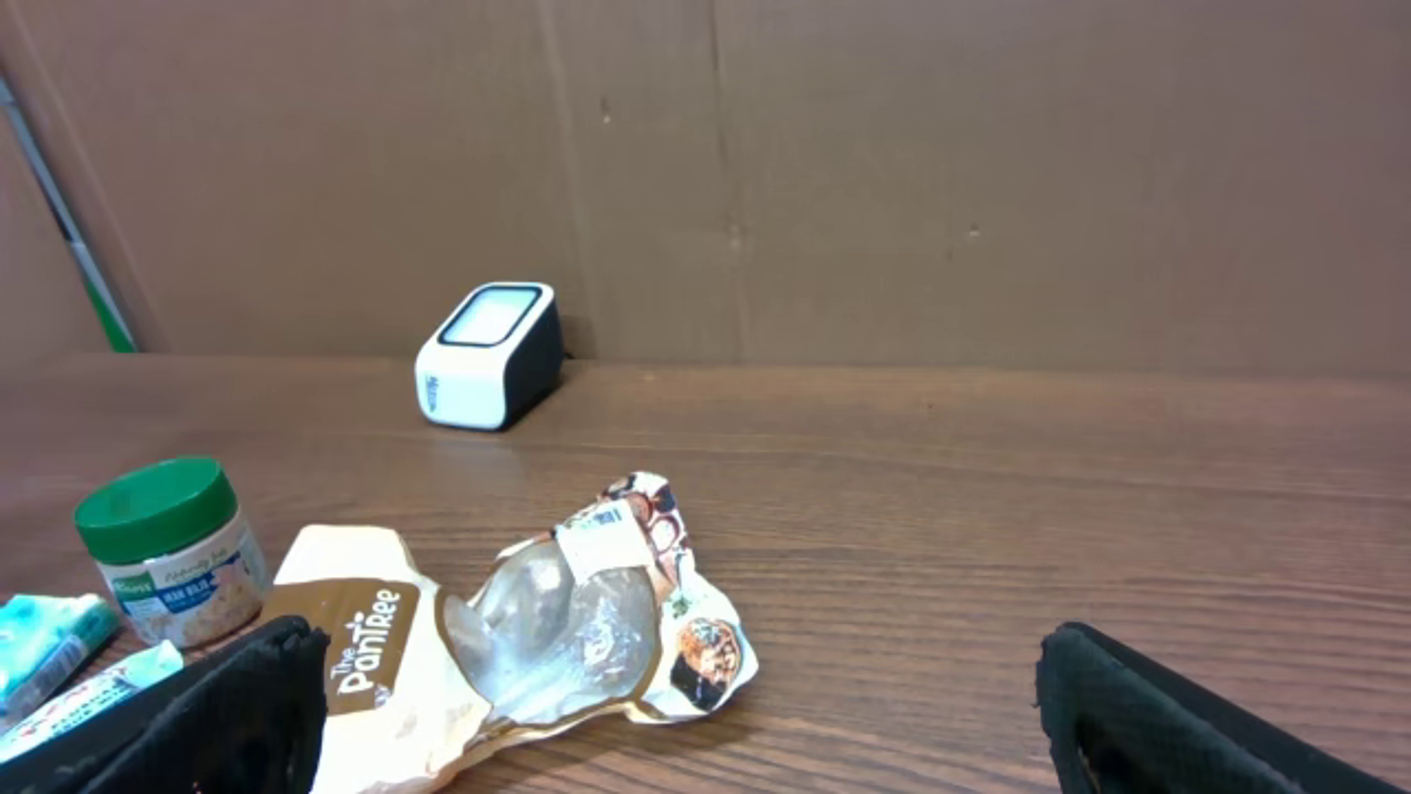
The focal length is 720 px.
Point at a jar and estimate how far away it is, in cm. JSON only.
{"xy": [164, 530], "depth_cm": 35.1}
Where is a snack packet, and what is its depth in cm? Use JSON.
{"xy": [596, 631], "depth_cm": 30.7}
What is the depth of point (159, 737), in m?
0.066
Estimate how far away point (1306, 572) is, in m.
0.346
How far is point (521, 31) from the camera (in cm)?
58.3
